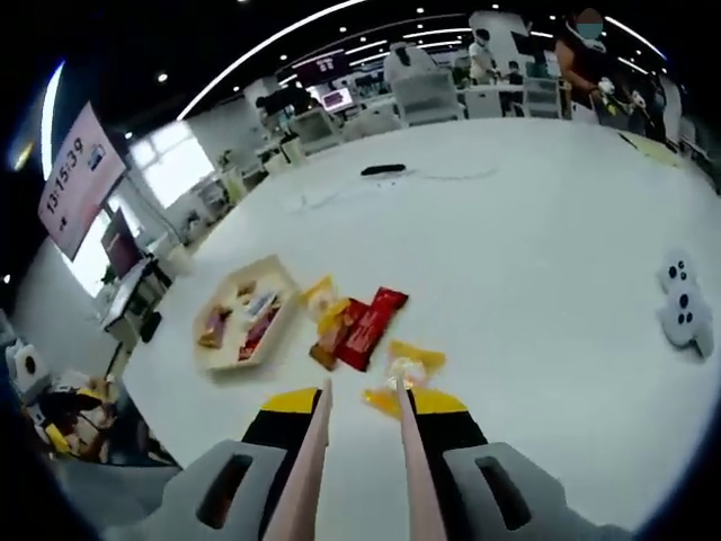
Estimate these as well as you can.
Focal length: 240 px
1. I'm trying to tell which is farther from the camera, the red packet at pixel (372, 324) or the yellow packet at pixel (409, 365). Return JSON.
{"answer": "red packet"}
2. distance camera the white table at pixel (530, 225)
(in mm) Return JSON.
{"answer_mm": 267}
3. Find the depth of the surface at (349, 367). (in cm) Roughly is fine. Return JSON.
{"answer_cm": 23}
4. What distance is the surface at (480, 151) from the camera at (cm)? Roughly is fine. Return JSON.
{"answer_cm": 48}
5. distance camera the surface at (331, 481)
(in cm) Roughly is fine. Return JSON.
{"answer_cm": 15}
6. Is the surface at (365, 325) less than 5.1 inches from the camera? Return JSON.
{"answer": false}
